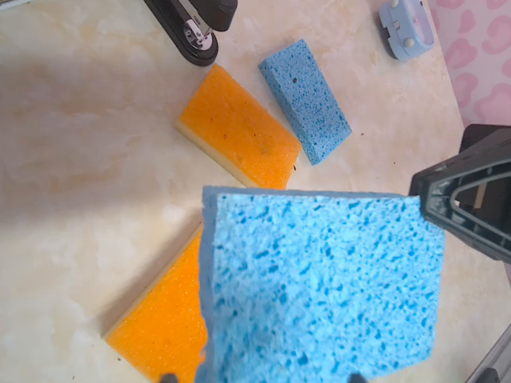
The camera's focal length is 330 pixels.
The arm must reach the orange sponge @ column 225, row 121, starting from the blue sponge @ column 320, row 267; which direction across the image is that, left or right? left
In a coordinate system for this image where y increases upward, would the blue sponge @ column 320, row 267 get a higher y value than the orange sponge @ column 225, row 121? no
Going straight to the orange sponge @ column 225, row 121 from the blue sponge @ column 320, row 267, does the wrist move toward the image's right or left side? left
